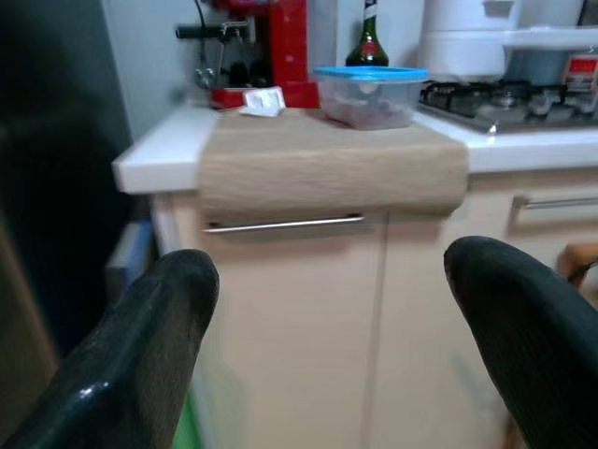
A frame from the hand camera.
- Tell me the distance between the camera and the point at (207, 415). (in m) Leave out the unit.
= 0.662
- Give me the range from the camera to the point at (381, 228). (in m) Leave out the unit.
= 0.535
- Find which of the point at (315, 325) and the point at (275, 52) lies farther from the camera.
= point at (275, 52)
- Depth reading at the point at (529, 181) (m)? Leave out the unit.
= 0.534
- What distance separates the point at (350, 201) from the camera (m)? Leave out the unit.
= 0.469
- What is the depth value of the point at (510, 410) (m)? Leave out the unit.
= 0.076
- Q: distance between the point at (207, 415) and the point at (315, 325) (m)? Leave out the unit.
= 0.260
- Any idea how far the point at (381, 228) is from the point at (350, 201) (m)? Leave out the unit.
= 0.091
